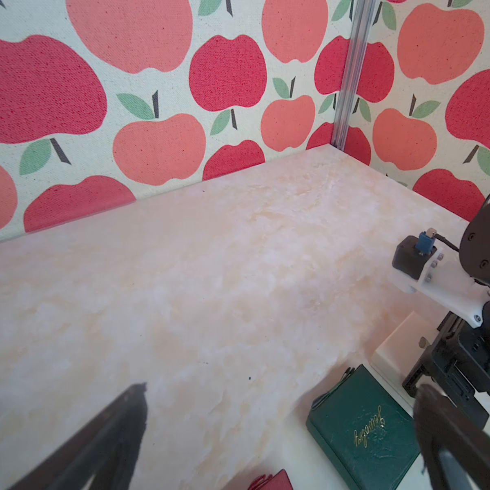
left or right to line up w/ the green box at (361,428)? right
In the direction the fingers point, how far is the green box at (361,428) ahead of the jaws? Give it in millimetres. about 95 millimetres
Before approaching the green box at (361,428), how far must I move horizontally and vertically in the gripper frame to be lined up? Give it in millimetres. right by 77 millimetres and down by 182 millimetres
